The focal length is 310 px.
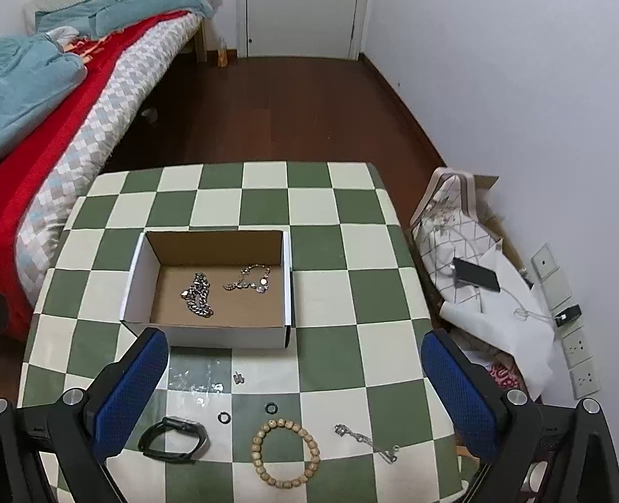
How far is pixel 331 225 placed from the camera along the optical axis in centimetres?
46.7

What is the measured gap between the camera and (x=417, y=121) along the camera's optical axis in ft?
4.684

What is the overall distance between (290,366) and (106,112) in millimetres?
776

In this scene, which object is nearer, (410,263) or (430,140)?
(410,263)

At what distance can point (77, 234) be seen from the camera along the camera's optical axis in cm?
40.8

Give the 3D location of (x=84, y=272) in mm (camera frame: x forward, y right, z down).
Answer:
(372, -336, 34)

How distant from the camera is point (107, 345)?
0.318 m

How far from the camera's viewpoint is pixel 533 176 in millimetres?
725

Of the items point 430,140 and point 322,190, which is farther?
point 430,140

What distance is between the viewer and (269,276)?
40.3 centimetres

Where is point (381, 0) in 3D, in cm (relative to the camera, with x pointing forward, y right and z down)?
(149.9, 50.8, -166.2)

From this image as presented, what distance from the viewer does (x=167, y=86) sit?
1.637m

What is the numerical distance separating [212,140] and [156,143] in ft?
0.913

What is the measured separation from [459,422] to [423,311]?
33.7 centimetres

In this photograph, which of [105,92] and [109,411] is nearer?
[109,411]

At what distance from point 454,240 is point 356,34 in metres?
1.964

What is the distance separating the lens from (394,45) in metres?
1.504

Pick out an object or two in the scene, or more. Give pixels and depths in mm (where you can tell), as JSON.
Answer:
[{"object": "bead bracelet", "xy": [286, 454]}, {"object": "black band", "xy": [174, 440]}, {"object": "fine bracelet", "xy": [254, 278]}, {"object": "heavy chain", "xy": [197, 295]}, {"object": "open box", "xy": [131, 288], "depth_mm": 297}, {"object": "worktop", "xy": [346, 214], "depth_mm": 484}]
